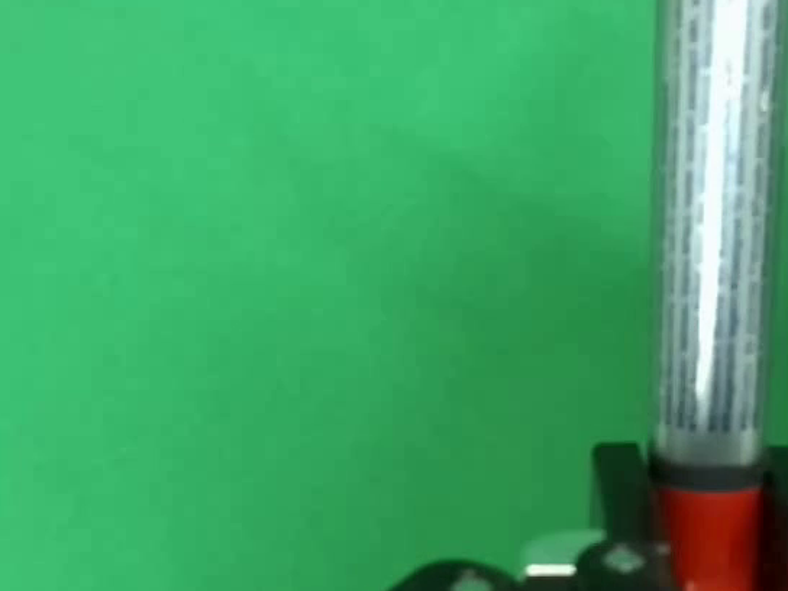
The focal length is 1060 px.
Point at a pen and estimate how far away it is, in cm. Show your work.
Pixel: (720, 187)
Opposite edges: (659, 272), (768, 275)
Span in pixels = √((768 - 659)² + (275 - 272)²) = 109 px
Actual span ≈ 1.5 cm
Depth = focal length × actual span / span in pixels = 1060 × 1.5 / 109 = 14.6 cm
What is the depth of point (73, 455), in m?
0.30
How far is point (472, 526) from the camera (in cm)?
29.7
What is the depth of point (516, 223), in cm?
27.0
